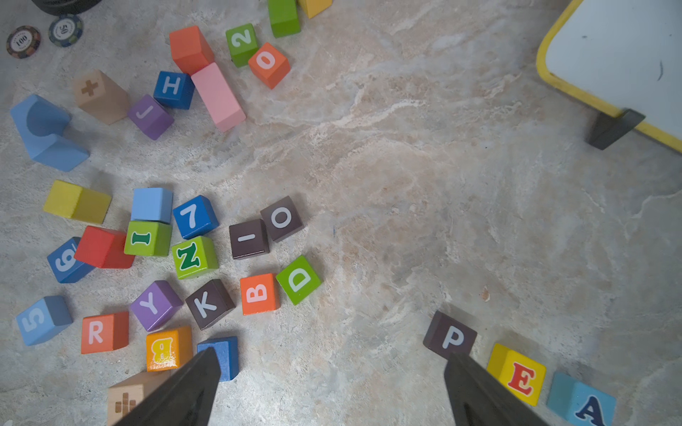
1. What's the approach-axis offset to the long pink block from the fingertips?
0.22 meters
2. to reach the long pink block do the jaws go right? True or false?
false
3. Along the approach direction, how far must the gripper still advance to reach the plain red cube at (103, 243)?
0.12 meters
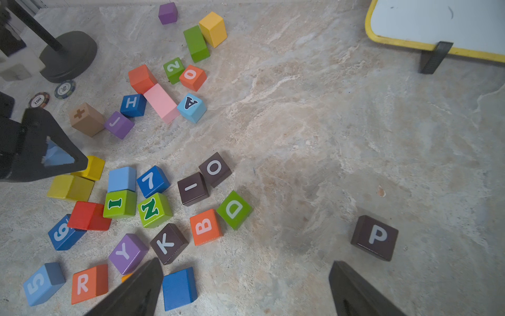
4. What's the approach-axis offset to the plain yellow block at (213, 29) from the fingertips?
0.29 meters
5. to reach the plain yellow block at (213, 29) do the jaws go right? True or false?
false
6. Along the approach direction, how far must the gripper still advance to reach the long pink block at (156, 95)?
0.23 meters
